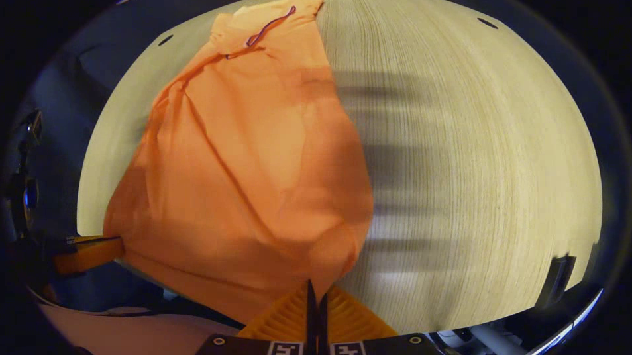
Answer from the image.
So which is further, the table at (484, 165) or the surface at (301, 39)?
the surface at (301, 39)
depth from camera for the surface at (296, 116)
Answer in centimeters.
18.3 cm
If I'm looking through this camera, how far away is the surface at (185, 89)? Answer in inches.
8.3 in
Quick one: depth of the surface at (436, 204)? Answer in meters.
0.151 m
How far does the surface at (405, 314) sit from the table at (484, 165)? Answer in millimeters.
166 mm
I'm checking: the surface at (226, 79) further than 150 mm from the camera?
yes
